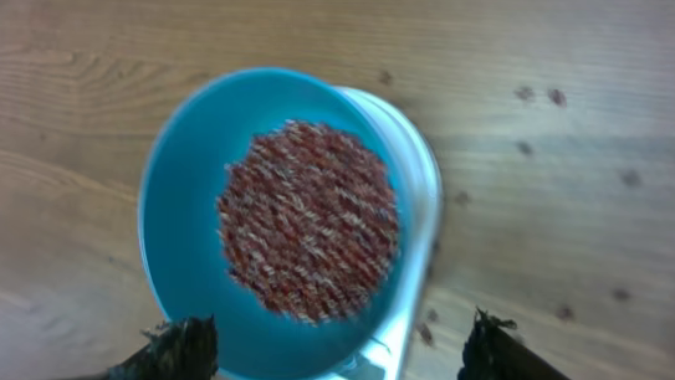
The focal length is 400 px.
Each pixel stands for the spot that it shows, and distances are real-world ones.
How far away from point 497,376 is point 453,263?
0.20 meters

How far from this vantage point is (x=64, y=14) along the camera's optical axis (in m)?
0.43

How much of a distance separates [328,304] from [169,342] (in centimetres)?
18.1

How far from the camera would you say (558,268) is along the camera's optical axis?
24.5cm

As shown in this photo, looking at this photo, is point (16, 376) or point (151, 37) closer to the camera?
point (151, 37)

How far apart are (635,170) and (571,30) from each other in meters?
0.09

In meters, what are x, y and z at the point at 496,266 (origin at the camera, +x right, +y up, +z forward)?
(0.104, -0.050, 0.259)

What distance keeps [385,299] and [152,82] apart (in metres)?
0.30

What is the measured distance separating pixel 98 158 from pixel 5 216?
173 mm

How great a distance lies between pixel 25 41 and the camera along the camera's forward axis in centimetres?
45.7

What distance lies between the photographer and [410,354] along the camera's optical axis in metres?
0.28

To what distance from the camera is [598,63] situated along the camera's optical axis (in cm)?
23.6

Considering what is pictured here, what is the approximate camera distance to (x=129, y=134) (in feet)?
1.28

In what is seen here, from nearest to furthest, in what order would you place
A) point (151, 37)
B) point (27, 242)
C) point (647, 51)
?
point (647, 51)
point (151, 37)
point (27, 242)

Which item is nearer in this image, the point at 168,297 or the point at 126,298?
the point at 168,297

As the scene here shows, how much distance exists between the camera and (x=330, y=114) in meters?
0.24

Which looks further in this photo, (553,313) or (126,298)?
(126,298)

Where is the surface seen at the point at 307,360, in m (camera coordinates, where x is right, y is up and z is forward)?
(-0.016, -0.095, 0.224)

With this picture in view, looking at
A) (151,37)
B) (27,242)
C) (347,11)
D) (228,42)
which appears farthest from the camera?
(27,242)

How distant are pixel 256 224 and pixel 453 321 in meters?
0.15

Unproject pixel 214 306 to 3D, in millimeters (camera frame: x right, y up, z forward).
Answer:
(-78, -74, 257)

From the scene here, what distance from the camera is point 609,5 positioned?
233 millimetres

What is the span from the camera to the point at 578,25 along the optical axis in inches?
9.43
